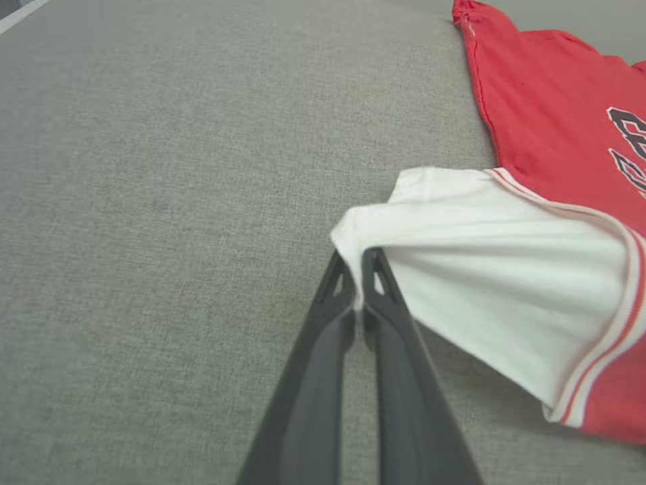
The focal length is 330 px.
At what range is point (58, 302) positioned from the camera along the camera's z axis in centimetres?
15.2

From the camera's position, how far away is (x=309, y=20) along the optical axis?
0.968ft

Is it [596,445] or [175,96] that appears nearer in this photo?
[596,445]

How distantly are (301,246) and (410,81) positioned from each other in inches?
6.81

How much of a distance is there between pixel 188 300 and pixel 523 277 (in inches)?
5.63

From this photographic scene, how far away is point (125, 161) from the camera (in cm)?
19.1

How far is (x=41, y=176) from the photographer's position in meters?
0.182

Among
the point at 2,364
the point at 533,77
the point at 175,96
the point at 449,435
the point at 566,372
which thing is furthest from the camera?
the point at 533,77

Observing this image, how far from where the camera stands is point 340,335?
7.3 cm

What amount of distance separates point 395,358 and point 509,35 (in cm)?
36.7

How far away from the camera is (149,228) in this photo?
172 mm

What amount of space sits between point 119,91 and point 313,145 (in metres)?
0.136

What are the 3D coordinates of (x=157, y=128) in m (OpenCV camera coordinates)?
(-0.102, -0.070, 0.205)

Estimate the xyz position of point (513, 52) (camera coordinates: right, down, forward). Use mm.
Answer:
(178, -178, 284)

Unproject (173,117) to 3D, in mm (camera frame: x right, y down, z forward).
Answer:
(-95, -80, 211)

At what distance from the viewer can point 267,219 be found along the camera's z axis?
17.9cm

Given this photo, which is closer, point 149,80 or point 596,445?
point 596,445

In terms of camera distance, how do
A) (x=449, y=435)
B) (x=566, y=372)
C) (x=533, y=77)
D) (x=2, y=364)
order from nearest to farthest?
(x=449, y=435)
(x=566, y=372)
(x=2, y=364)
(x=533, y=77)

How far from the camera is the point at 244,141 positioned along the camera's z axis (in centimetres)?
20.4

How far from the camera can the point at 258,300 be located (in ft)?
0.524

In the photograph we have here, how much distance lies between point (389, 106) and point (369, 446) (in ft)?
0.688

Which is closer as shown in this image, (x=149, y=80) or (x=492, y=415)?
(x=492, y=415)

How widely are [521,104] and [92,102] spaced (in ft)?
1.006
